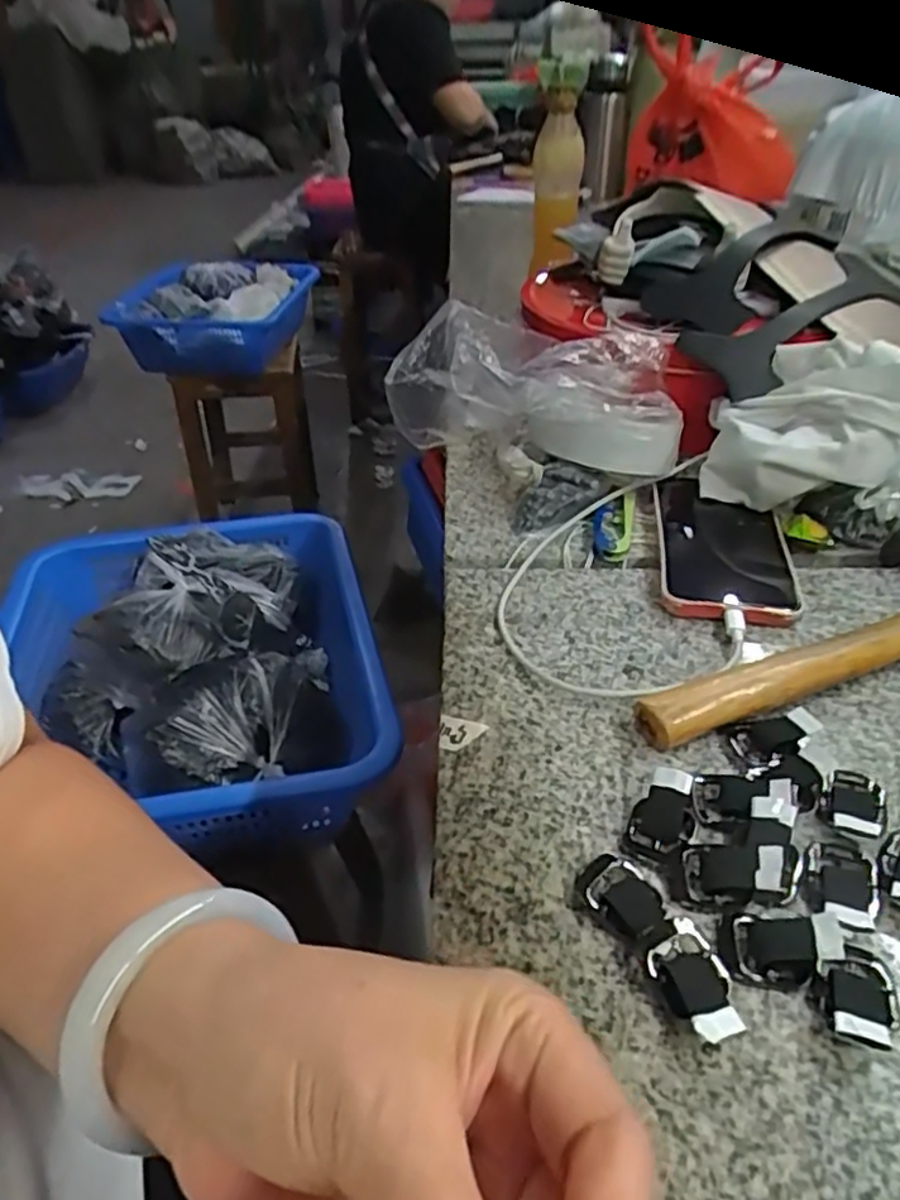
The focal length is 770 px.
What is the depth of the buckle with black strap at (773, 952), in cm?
26.4
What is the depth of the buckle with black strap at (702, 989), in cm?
25.7
